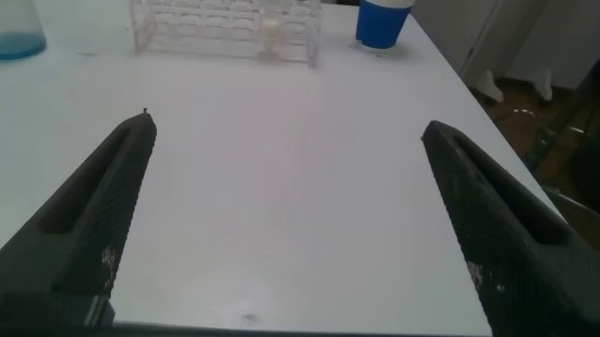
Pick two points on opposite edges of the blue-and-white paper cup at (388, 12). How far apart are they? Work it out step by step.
Real size ~ 6.1 cm
Opposite edges: (360, 9), (406, 14)
Size in the image = sqrt((406 - 360)**2 + (14 - 9)**2) = 46 px
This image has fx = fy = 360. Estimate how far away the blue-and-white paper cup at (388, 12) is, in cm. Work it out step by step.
Distance from the camera = focal length * real size / size in the image = 360 * 6.1 / 46 = 47.7 cm
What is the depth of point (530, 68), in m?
1.761
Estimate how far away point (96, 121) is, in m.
0.357
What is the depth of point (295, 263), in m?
0.252
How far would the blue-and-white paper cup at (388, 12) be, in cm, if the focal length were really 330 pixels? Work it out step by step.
Distance from the camera = focal length * real size / size in the image = 330 * 6.1 / 46 = 43.8 cm
